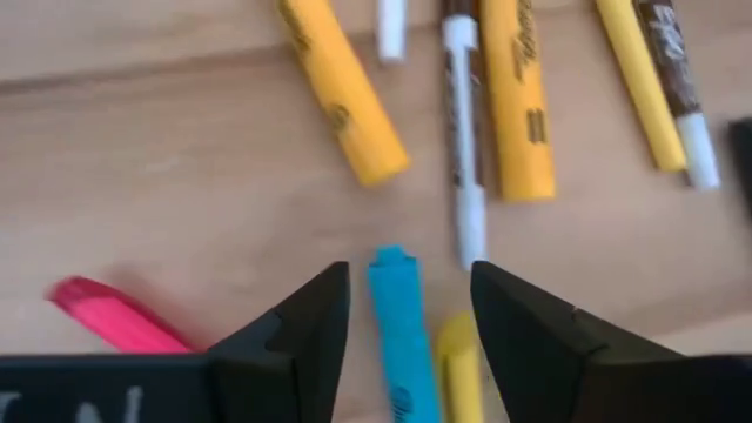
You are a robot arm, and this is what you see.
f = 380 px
How much should the claw move across and up or down to aim at the pink marker at pixel (112, 314)?
Options: left: 0.10 m, then down: 0.02 m | right: 0.10 m, then down: 0.02 m

left: 0.10 m, then down: 0.02 m

Still short of the cyan marker at pixel (397, 323) after the jaws advance 0.03 m straight ahead?
Options: Yes | No

No

